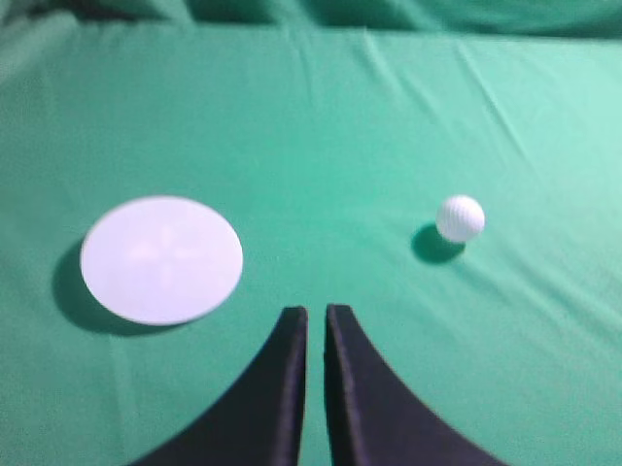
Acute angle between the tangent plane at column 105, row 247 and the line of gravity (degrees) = 82
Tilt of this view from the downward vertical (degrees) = 42
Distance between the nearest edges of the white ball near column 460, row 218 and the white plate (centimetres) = 16.6
